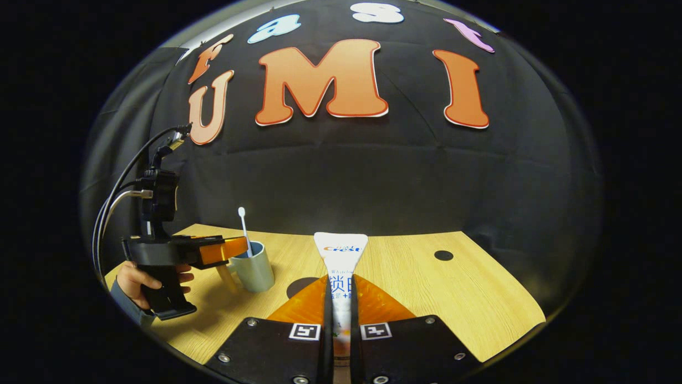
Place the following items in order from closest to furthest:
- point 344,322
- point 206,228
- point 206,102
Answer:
point 344,322 → point 206,102 → point 206,228

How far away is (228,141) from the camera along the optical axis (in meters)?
0.46

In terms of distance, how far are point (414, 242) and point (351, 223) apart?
7.46 inches

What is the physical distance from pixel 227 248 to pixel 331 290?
0.18m

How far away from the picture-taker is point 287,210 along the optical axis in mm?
511

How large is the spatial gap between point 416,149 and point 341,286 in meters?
0.39

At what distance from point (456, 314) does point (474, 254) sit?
22.1cm

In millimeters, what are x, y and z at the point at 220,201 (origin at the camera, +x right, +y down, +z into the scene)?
(-445, 35, 546)

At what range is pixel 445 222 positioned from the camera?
1.486 feet

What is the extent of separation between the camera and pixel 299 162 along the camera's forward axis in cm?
45.2

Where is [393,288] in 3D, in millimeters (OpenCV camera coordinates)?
(100, 205, 278)

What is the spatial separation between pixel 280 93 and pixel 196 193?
0.57 meters

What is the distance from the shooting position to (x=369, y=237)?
494 millimetres

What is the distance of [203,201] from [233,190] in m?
0.21

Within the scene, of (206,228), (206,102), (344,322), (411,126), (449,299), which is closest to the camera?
(344,322)

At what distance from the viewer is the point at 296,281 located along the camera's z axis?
31.2cm

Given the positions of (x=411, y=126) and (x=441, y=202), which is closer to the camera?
(x=411, y=126)

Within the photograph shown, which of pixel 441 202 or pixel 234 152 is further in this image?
pixel 234 152

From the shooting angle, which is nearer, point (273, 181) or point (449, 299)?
point (449, 299)

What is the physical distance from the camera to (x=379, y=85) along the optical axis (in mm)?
346

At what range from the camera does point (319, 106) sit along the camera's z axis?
1.280 feet

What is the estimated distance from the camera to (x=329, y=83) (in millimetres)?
361

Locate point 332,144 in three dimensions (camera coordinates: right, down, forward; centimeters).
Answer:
(-2.1, -13.4, 42.2)
